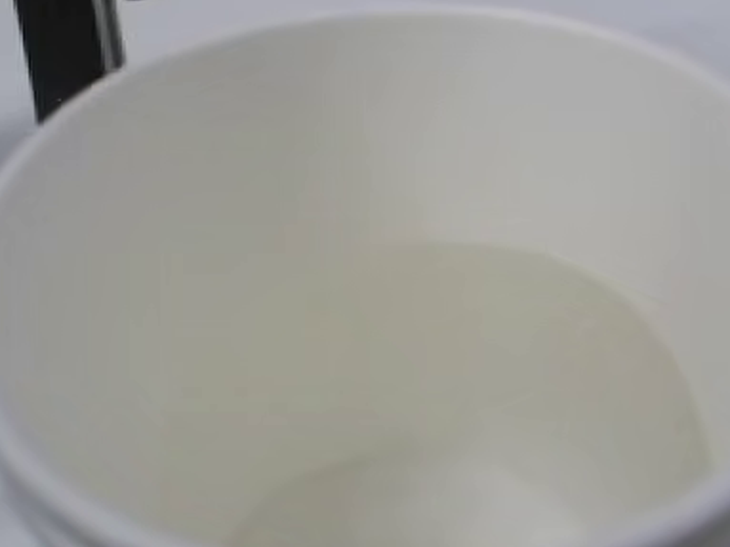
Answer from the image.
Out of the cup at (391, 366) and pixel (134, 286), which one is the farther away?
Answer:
cup at (391, 366)
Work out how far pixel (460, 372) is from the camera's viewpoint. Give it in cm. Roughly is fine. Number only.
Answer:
14
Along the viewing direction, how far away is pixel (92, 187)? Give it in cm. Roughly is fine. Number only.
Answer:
10
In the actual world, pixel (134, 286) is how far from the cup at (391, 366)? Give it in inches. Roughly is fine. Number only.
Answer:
2
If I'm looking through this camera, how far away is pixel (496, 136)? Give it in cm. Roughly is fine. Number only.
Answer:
12
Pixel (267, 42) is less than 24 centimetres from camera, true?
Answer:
Yep.
